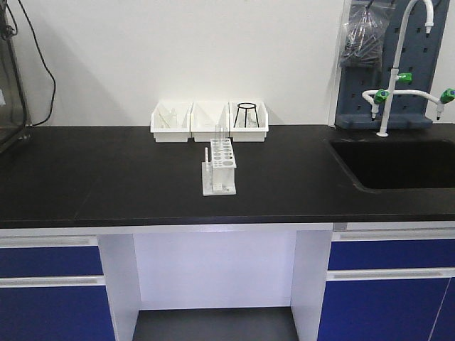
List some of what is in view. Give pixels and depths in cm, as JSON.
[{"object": "clear glass test tube front", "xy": [217, 138], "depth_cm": 117.2}, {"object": "glass enclosure at left", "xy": [12, 104], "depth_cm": 152.6}, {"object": "clear plastic bag black pegs", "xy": [366, 24], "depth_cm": 141.7}, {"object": "white gooseneck lab faucet", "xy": [378, 96], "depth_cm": 123.5}, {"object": "white test tube rack", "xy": [217, 177], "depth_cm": 106.9}, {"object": "black hanging power cable", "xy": [55, 83], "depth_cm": 153.5}]
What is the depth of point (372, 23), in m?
1.412
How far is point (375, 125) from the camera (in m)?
1.508
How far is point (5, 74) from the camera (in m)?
1.483
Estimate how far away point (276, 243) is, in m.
1.440
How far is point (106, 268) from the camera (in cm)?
106.1
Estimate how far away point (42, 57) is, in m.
1.476
